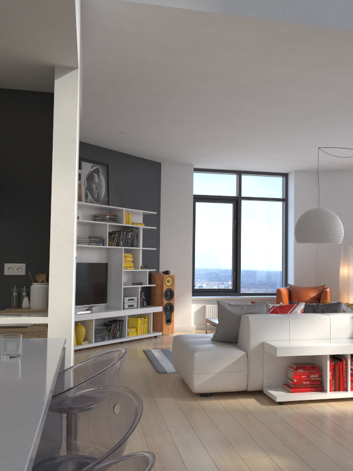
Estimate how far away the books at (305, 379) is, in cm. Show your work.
Endpoints: (286, 377), (321, 380)
Real size ≈ 31.2 cm
Size in the image = sqrt((321 - 286)^2 + (380 - 377)^2) = 35 px
Focal length ≈ 540 px
Depth = focal length * real size / size in the image = 540 * 31.2 / 35 = 481.4 cm
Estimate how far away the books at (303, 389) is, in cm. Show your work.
Endpoints: (282, 387), (322, 390)
Real size ≈ 36.0 cm
Size in the image = sqrt((322 - 282)^2 + (390 - 387)^2) = 40 px
Depth = focal length * real size / size in the image = 540 * 36.0 / 40 = 486.0 cm
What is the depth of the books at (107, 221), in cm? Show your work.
Endpoints: (94, 219), (117, 221)
Real size ≈ 34.3 cm
Size in the image = sqrt((117 - 94)^2 + (221 - 219)^2) = 23 px
Depth = focal length * real size / size in the image = 540 * 34.3 / 23 = 805.3 cm
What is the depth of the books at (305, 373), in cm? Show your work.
Endpoints: (286, 371), (321, 373)
Real size ≈ 31.2 cm
Size in the image = sqrt((321 - 286)^2 + (373 - 371)^2) = 35 px
Depth = focal length * real size / size in the image = 540 * 31.2 / 35 = 481.4 cm
